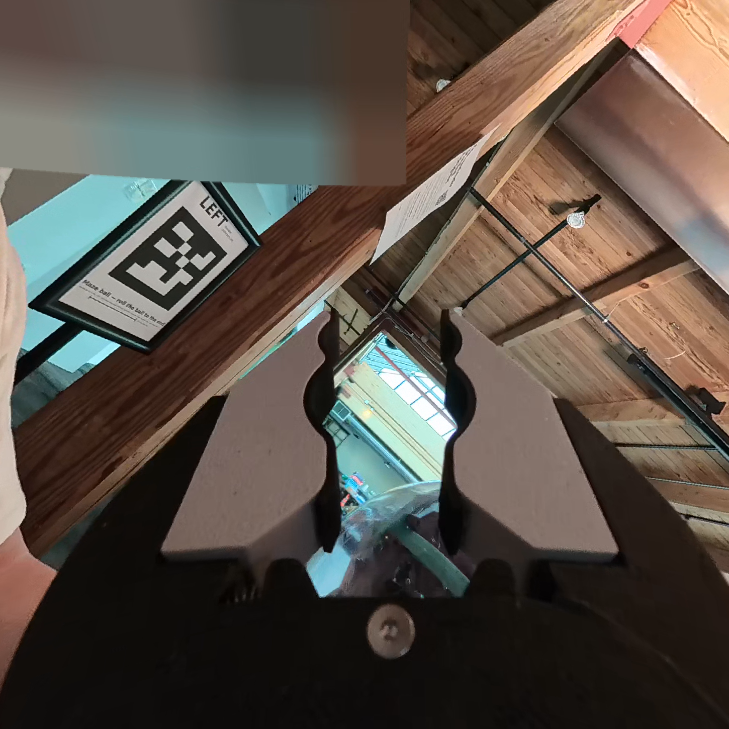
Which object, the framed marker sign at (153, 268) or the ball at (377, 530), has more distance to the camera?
the framed marker sign
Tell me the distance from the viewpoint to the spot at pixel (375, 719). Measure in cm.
about 4.4cm
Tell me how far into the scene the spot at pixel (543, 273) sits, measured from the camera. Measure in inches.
about 139.8in
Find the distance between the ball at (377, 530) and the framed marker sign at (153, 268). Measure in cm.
about 62.2cm
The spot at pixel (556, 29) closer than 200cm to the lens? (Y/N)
Y
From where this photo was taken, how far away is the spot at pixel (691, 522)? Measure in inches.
about 187.0in
